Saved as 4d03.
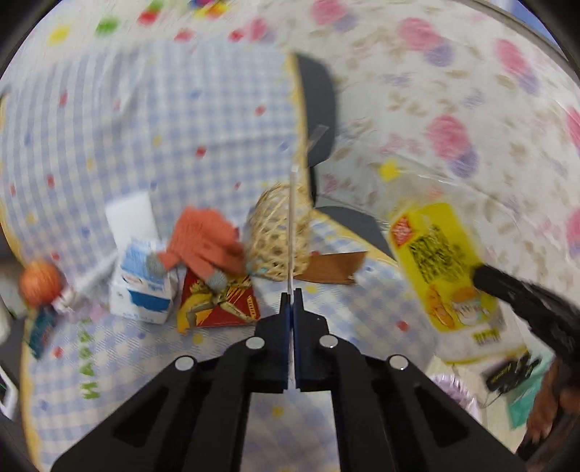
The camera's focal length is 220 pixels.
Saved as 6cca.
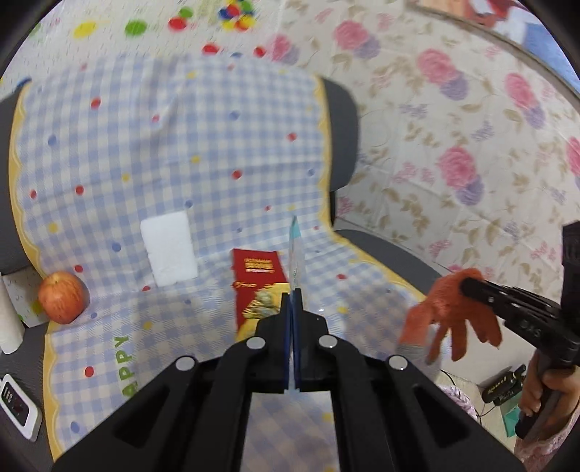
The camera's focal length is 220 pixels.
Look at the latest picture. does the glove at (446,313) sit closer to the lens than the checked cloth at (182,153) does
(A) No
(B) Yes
B
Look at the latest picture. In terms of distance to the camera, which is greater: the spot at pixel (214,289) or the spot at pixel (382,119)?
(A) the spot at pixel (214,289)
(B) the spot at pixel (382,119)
B
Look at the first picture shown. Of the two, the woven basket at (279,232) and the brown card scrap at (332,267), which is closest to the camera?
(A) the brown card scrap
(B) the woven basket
B
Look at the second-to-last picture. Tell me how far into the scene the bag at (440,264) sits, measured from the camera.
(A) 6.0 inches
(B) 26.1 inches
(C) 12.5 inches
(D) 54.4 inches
A
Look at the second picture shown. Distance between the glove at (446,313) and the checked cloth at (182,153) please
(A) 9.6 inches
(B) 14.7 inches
B
